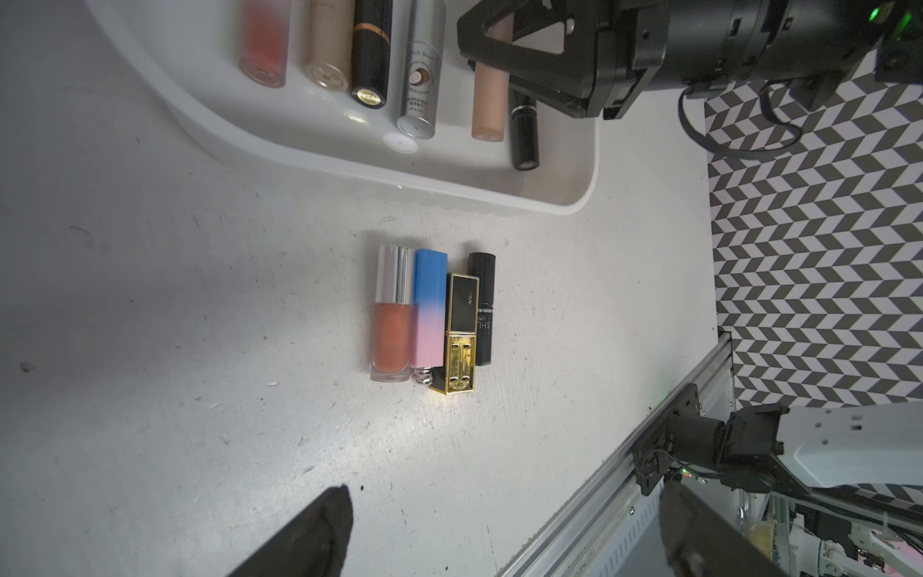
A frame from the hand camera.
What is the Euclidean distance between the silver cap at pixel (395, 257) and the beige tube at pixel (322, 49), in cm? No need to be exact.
I get 11 centimetres.

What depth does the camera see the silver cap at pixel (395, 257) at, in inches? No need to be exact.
Roughly 8 inches.

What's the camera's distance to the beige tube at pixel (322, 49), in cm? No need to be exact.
Roughly 17 centimetres from the viewpoint.

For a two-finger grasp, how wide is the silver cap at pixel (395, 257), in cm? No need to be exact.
I'd estimate 2 centimetres.

